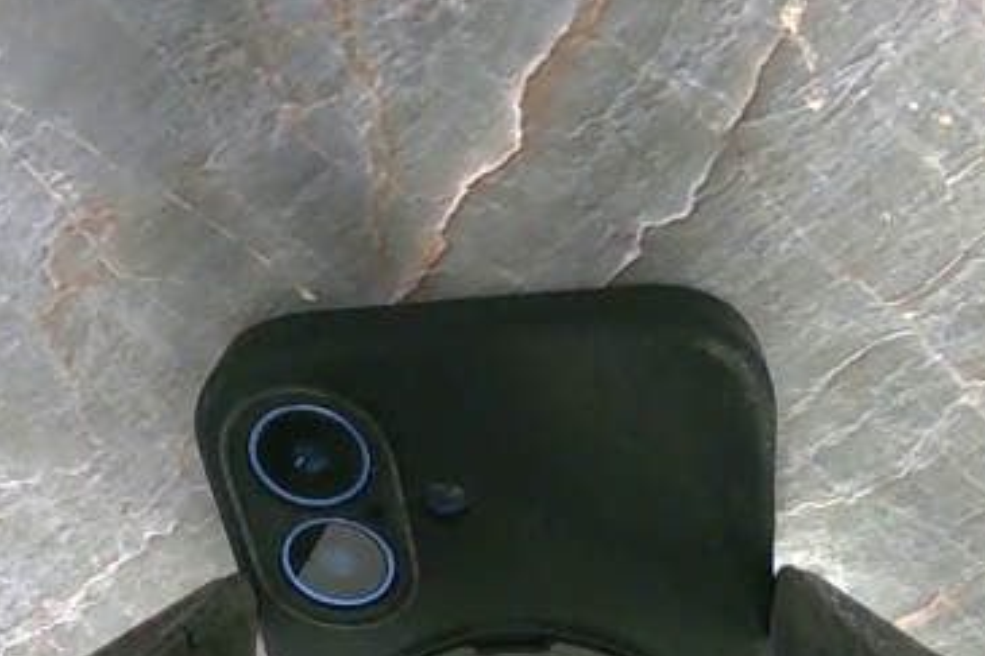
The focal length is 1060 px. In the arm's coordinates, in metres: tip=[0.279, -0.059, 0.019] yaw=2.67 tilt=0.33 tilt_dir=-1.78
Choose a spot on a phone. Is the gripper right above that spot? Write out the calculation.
Phone: pixel (497, 630)
Where the gripper would land: (510, 589)
Offset right in the picture ≈ -0.002 m
Offset up in the picture ≈ -0.007 m
Picture right, in the arm's axes = (cos(yaw), sin(yaw)) = (cos(2.67), sin(2.67)) = (-0.891, 0.454)
Picture up, in the arm's axes = (-sin(yaw), cos(yaw)) = (-0.454, -0.891)
Move = offset right * picture right + offset up * picture up = -0.002 * (-0.891, 0.454) + (-0.007) * (-0.454, -0.891) = (0.005, 0.005) m
Target = tip + move = (0.279, -0.059) + (0.005, 0.005) = (0.284, -0.054) m
Distance to move = sqrt(0.005^2 + 0.005^2) = 0.007 m
Lined up (within 0.02 m)? 0.007 < 0.02, so yes
